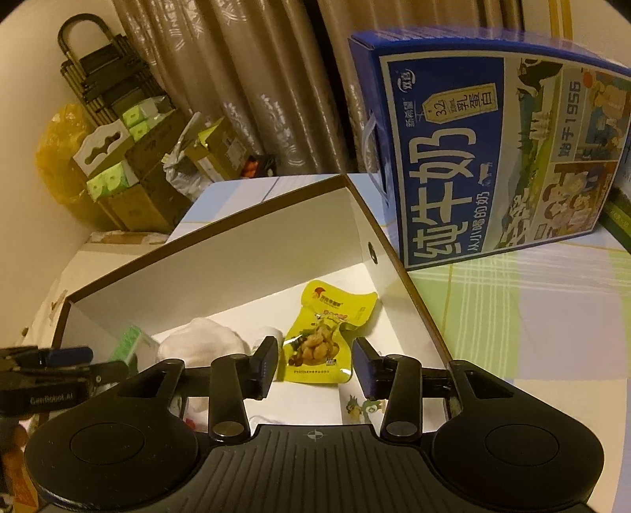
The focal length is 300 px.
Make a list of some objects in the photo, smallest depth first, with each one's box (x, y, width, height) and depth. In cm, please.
1. blue milk carton box: [350, 27, 281, 243], 18.2 cm
2. yellow snack packet: [281, 280, 96, 104], 25.2 cm
3. white plastic bag: [158, 318, 89, 49], 26.4 cm
4. white cardboard box: [53, 175, 398, 250], 29.5 cm
5. green tissue pack: [86, 160, 52, 42], 82.0 cm
6. brown cardboard box: [185, 117, 67, 65], 91.3 cm
7. white plastic bag: [163, 112, 49, 90], 93.7 cm
8. brown cardboard box: [102, 162, 90, 71], 94.7 cm
9. green tissue pack: [122, 96, 50, 33], 99.4 cm
10. brown curtain: [114, 0, 236, 174], 112.8 cm

